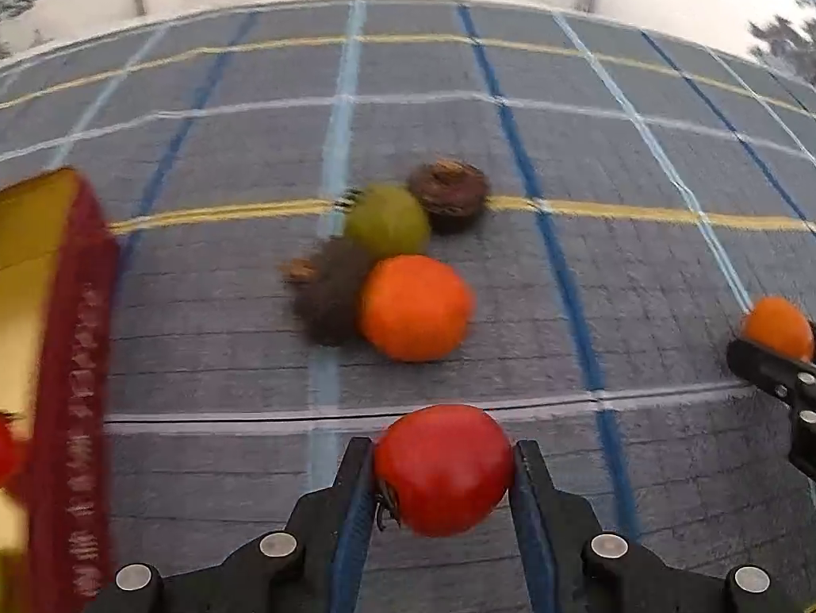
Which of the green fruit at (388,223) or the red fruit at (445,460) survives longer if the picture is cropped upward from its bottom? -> The green fruit.
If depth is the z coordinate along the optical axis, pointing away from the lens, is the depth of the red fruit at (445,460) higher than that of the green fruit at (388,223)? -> No.
